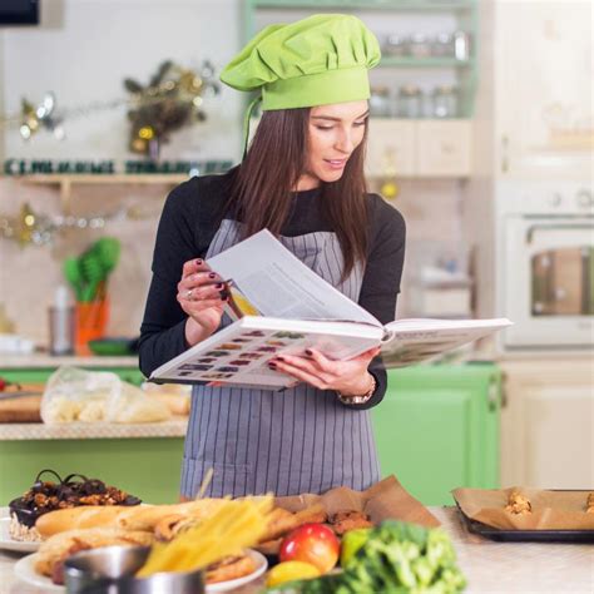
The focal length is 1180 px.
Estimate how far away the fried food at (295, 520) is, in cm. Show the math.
Opposite edges: (260, 539), (326, 514)
True size ≈ 9.7 cm
Size in pixels = sqrt((326 - 260)^2 + (539 - 514)^2) = 71 px
Distance = focal length * true size / size in pixels = 1180 * 9.7 / 71 = 161.2 cm
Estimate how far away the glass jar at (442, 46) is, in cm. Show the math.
Opposite edges: (443, 34), (443, 57)
True size ≈ 8.8 cm
Size in pixels = 57 - 34 = 23 px
Distance = focal length * true size / size in pixels = 1180 * 8.8 / 23 = 451.5 cm
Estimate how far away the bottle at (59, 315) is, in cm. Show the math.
Opposite edges: (61, 284), (61, 355)
True size ≈ 26.0 cm
Size in pixels = 355 - 284 = 71 px
Distance = focal length * true size / size in pixels = 1180 * 26.0 / 71 = 432.1 cm
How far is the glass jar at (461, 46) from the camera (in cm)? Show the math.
Opposite edges: (461, 31), (461, 61)
True size ≈ 11.3 cm
Size in pixels = 61 - 31 = 30 px
Distance = focal length * true size / size in pixels = 1180 * 11.3 / 30 = 444.5 cm
